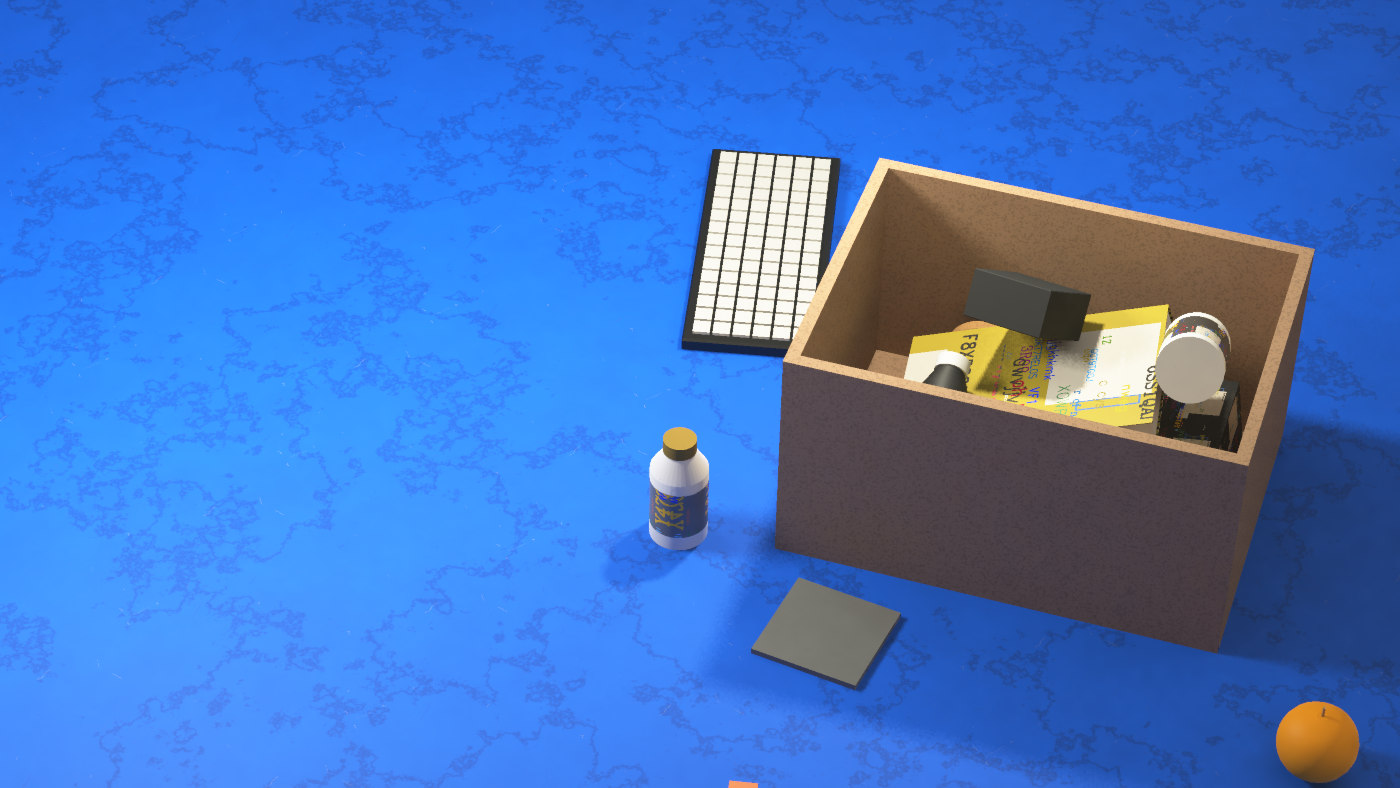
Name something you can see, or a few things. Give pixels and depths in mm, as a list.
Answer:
- box (1027,304): 2982 mm
- keyboard (759,250): 3342 mm

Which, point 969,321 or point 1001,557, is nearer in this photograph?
point 1001,557

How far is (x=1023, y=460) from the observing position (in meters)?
2.893

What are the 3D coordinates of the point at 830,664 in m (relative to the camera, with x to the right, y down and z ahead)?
(0.112, 0.231, 2.939)

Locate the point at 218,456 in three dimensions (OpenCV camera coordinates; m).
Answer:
(-0.439, 0.057, 3.132)

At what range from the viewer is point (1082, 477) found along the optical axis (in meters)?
2.884

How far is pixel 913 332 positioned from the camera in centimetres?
322.7

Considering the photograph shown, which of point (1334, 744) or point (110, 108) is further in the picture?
point (110, 108)

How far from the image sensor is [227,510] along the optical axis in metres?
3.078

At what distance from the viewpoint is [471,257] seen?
11.003 ft

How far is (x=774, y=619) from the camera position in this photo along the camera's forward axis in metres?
2.978

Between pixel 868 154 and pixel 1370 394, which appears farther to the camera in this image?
pixel 868 154

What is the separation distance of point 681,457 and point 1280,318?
1.744 feet

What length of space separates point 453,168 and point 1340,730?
3.689 feet

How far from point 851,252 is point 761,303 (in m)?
0.264

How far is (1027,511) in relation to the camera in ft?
9.608

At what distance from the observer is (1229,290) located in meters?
3.078

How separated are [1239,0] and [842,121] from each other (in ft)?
1.612
